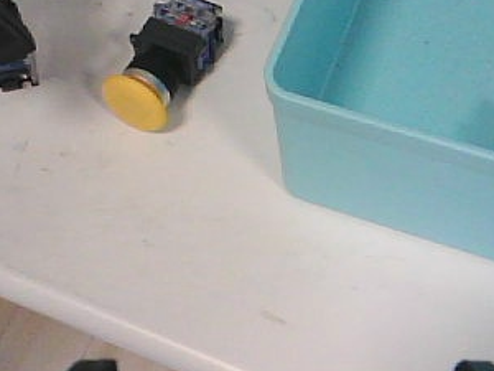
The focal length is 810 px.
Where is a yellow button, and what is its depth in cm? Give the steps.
Pixel: (130, 98)
Opposite edges: (111, 77), (161, 127)
Apparent size = √((161 − 111)² + (127 − 77)²) = 71 px
Real size ≈ 3.6 cm
Depth = focal length × real size / apparent size = 810 × 3.6 / 71 = 41.1 cm
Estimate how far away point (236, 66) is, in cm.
46.5
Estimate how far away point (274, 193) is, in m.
0.430
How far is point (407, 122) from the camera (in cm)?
44.8
